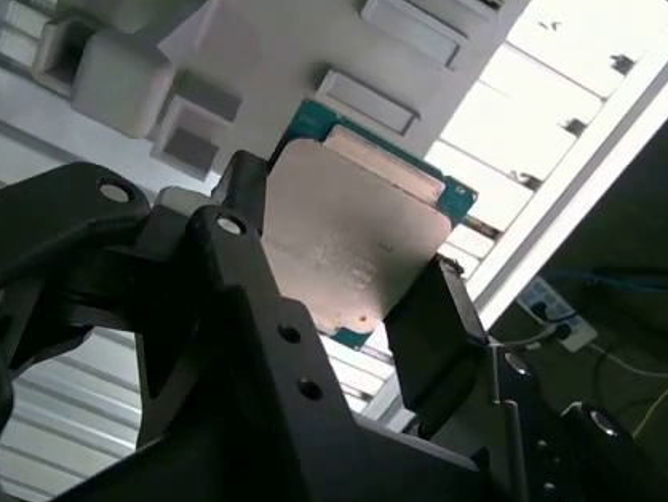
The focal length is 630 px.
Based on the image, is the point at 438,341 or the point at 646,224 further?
the point at 646,224

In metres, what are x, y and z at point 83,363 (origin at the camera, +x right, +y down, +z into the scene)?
(-0.187, 0.084, 0.461)

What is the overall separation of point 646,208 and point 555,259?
197mm

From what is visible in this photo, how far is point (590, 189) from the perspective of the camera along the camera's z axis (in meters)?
0.387

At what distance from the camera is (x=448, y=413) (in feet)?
0.400

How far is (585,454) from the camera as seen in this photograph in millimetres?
108

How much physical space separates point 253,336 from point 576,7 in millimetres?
322

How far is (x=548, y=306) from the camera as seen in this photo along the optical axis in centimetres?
138.7

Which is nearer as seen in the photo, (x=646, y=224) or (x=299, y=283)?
(x=299, y=283)

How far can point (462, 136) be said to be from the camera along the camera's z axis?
0.372 meters

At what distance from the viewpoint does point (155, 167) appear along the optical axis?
380mm

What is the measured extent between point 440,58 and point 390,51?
1.06 inches

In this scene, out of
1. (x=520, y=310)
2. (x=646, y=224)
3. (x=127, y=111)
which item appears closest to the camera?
(x=127, y=111)

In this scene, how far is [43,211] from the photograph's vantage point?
88 millimetres

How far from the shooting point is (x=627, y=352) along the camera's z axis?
1501mm

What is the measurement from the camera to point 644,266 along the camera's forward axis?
1349 millimetres

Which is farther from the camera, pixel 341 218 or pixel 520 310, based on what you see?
pixel 520 310

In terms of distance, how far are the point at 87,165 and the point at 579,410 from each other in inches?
3.78

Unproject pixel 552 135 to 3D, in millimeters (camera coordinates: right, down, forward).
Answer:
(125, -67, 373)

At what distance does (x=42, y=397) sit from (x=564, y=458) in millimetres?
471

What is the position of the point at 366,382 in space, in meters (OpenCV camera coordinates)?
(0.024, 0.098, 0.468)

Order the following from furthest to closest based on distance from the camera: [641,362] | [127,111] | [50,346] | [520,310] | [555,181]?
[641,362] > [520,310] > [555,181] > [127,111] > [50,346]
